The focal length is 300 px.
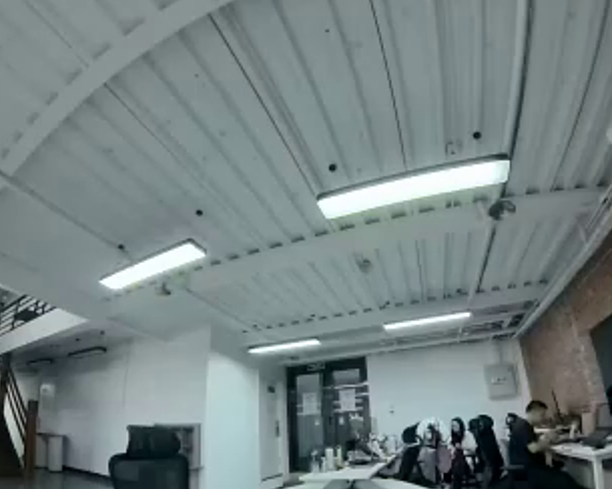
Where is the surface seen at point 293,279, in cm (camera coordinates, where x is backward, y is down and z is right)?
(-347.6, 39.3, -14.1)

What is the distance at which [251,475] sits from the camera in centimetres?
380.5

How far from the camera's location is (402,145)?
6.483ft

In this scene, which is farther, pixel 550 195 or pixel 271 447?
pixel 271 447

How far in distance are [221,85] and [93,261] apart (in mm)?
2326

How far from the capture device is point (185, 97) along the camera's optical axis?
1706 mm

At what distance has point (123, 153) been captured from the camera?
196.1 centimetres

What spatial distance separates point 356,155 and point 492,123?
90.2cm

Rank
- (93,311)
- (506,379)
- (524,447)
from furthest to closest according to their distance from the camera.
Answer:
(506,379) > (93,311) > (524,447)

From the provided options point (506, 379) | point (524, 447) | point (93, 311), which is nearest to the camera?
point (524, 447)

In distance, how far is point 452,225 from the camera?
93.45 inches

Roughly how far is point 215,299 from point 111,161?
2255 mm

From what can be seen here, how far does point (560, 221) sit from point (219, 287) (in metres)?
3.787

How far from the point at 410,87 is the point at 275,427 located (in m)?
5.353

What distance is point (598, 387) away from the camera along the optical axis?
208.5 cm

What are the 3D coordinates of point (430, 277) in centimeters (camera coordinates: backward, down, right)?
(-345.1, 35.0, 148.3)

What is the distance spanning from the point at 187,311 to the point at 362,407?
10.827 feet

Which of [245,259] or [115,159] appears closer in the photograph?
[115,159]

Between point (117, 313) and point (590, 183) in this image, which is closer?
point (590, 183)

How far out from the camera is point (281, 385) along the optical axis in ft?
17.192

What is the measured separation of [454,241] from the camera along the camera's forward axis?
2.853 m

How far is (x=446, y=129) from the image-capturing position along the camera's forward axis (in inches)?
72.52

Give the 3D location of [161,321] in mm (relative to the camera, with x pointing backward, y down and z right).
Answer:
(-4200, 1031, -2135)
